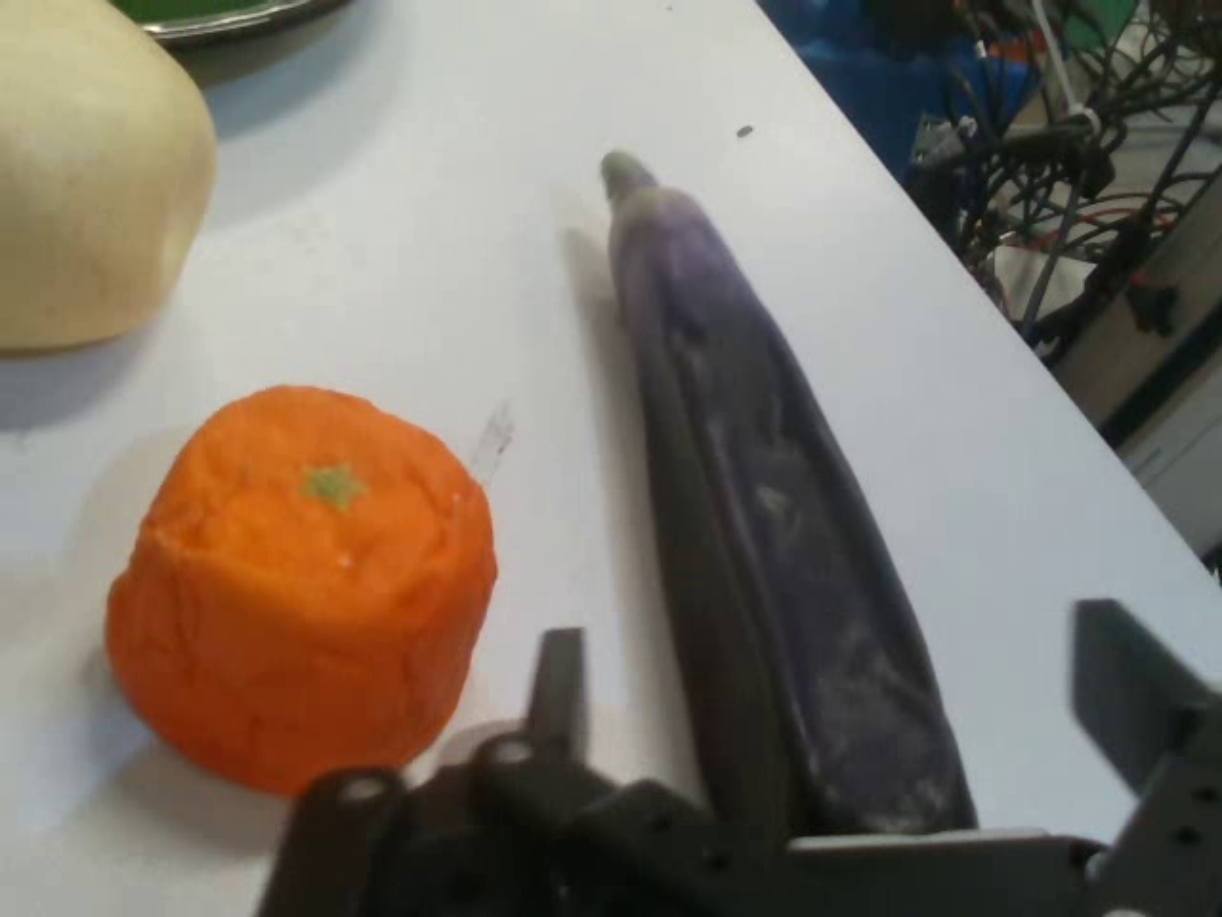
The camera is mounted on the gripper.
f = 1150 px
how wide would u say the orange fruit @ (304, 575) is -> Around 5.8 cm
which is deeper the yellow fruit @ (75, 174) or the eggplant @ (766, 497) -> The eggplant
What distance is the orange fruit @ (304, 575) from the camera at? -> Around 17.0 cm
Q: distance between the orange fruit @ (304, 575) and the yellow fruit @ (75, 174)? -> Around 8.8 cm
